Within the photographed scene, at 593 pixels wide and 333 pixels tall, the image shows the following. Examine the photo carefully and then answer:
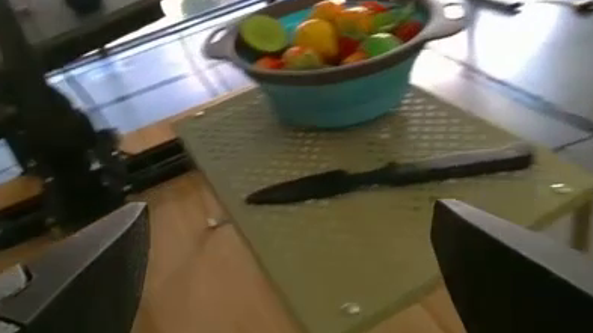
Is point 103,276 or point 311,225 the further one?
point 311,225

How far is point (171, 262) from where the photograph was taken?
22.32 inches

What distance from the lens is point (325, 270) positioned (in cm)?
32.7

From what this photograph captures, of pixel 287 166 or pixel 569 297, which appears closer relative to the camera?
pixel 569 297

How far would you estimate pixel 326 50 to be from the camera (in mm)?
438

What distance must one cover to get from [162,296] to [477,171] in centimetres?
34.7

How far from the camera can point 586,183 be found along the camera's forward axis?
0.351m

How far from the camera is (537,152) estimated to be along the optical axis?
14.90 inches

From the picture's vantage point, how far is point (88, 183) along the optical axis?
650 millimetres

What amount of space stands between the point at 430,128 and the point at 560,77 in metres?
2.170

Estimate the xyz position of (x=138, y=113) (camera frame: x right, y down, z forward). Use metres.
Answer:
(-0.895, -0.297, 2.684)

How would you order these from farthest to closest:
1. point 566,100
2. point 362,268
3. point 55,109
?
point 566,100 > point 55,109 > point 362,268

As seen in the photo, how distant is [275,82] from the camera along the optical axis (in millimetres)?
400

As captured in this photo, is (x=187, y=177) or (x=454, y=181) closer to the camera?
(x=454, y=181)

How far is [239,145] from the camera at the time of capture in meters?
0.461

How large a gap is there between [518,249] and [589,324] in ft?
0.054

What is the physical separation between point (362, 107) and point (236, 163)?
4.80 inches

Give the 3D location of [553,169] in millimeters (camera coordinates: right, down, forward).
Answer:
(182, 2, 365)

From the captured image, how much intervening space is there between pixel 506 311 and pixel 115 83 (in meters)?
3.261

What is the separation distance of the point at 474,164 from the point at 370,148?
85mm

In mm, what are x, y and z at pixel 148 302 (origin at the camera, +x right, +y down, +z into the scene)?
(-160, 146, 526)

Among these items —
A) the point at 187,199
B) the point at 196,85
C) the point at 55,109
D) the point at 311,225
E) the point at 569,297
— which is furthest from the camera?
the point at 196,85

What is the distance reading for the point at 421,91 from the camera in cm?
47.8
